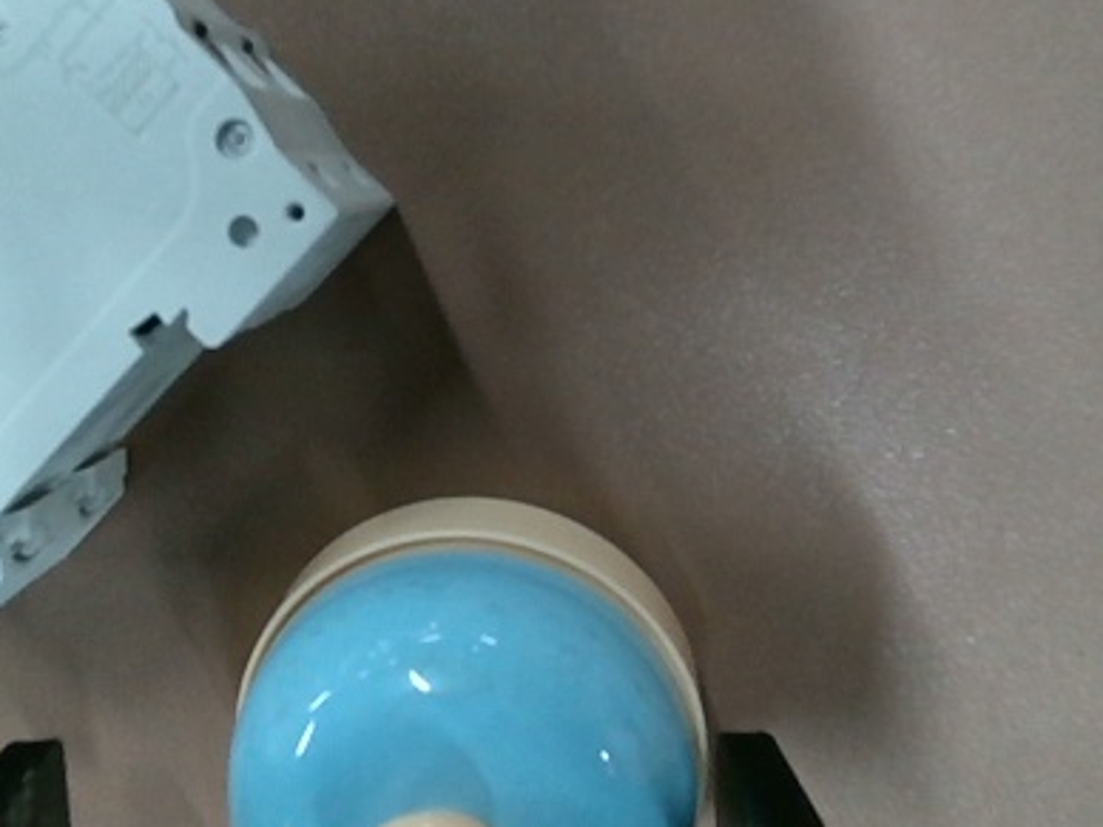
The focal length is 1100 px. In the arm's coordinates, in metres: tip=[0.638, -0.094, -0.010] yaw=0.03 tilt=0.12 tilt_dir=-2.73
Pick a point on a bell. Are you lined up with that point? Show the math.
Bell: pixel (470, 794)
Where the gripper would land: (391, 754)
Gap right in the image ~ 0.017 m
Gap up in the image ~ 0.020 m, ignoring height (the point only appears below the landing spot because of the viewpoint)
Image right, in the arm's axes = (cos(yaw), sin(yaw)) = (cos(0.03), sin(0.03)) = (1.000, 0.030)
Image up, in the arm's axes = (-sin(yaw), cos(yaw)) = (-0.030, 1.000)
Move = gap right * image right + gap up * image up = 0.017 * (1.000, 0.030) + 0.020 * (-0.030, 1.000) = (0.016, 0.021) m
Target = tip + move = (0.638, -0.094) + (0.016, 0.021) = (0.654, -0.073) m
Distance to move = sqrt(0.016**2 + 0.021**2) = 0.026 m
Lined up (within 0.02 m)? 0.026 >= 0.02, so no
